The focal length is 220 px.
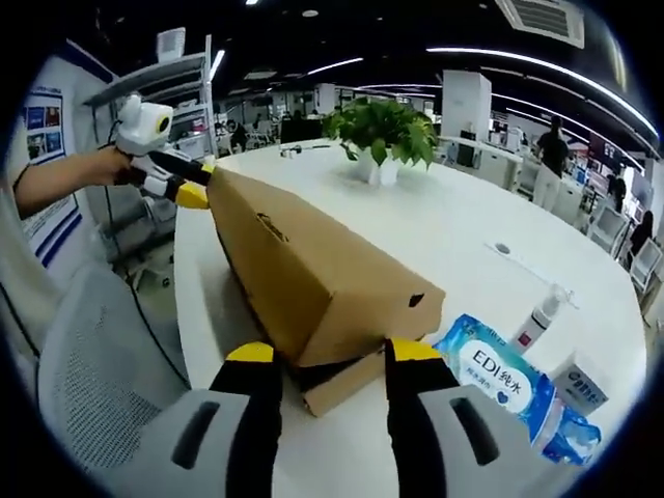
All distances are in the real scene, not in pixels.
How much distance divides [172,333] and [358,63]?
646.1 centimetres

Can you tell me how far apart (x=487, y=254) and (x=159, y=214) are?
245.8 cm

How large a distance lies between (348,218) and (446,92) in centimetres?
574.0

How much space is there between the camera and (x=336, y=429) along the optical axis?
0.512 feet

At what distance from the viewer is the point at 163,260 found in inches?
61.83

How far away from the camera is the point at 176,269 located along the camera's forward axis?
355 mm

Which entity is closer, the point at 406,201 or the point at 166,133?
the point at 166,133

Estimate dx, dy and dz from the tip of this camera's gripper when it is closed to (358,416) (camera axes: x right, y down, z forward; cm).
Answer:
(1.4, 11.4, 3.9)

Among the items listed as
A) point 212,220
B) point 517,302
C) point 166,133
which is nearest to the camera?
point 166,133

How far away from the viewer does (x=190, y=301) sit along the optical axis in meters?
0.289

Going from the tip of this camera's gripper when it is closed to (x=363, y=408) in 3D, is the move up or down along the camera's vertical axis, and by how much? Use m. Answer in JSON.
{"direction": "down", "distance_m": 0.109}

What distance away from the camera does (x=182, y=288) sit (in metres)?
0.311

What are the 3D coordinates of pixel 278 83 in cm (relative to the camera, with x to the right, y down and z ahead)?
(-162.2, -482.0, 507.1)

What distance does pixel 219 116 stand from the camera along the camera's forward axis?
4771mm

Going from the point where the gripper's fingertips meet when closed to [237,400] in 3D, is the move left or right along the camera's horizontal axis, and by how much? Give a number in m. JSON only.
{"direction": "left", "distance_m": 0.043}

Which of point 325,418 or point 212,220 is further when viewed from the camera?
point 212,220

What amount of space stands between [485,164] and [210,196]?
3.206 metres

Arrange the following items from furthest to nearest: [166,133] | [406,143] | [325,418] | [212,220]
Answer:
[406,143] → [212,220] → [166,133] → [325,418]

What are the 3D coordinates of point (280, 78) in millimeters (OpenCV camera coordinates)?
(-1562, -4982, 4998)

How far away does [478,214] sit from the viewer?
52.2cm

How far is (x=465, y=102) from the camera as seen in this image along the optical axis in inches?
143.16

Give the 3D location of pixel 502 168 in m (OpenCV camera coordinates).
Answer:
(2.218, -1.002, 2.095)

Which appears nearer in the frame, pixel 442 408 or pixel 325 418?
pixel 442 408

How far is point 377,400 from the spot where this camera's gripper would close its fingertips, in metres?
0.122

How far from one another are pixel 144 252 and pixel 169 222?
0.423m

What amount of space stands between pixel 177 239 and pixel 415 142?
0.680 meters

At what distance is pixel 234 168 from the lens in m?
1.001
